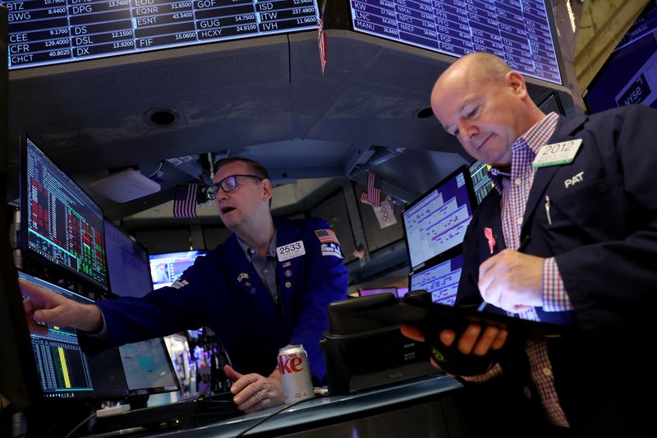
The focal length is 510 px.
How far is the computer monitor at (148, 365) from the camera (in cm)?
250.4
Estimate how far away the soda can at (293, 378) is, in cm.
157.3
